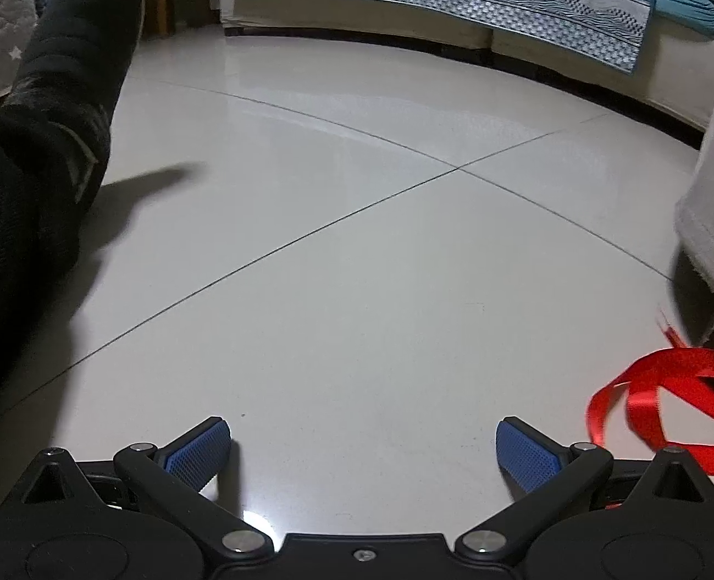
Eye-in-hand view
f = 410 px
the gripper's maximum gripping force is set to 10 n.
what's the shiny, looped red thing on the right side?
it's a red ribbon lying on the floor.
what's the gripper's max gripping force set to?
10 n
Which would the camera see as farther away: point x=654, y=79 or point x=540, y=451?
point x=654, y=79
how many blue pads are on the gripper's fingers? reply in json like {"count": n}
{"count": 2}
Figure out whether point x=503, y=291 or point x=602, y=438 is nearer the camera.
point x=602, y=438
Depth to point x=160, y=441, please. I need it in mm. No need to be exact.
141 millimetres
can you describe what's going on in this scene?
a black gripper with blue pads is open over a glossy, pale tiled floor. there's a loopy strip of bright material at the right, something dark and bulky on the left, and beige furniture with a patterned cloth hanging over it at the back.
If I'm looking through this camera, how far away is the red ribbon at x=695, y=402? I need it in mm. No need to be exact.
150 millimetres
